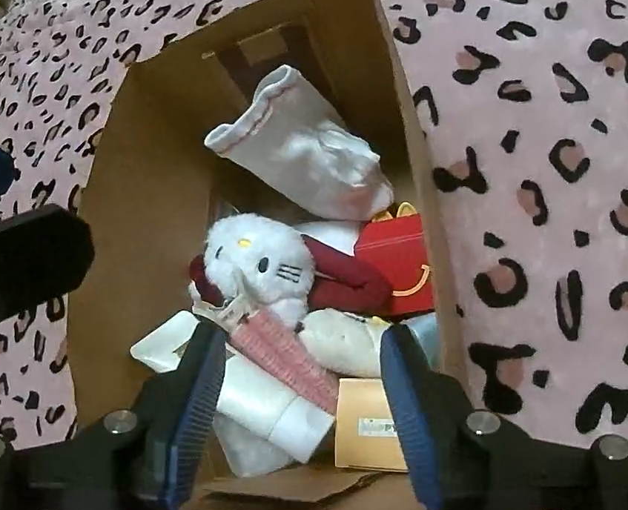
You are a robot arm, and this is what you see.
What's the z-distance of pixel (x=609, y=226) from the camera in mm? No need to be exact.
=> 260 mm
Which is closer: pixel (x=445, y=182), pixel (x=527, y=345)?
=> pixel (x=527, y=345)
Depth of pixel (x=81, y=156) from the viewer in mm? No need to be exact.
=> 462 mm
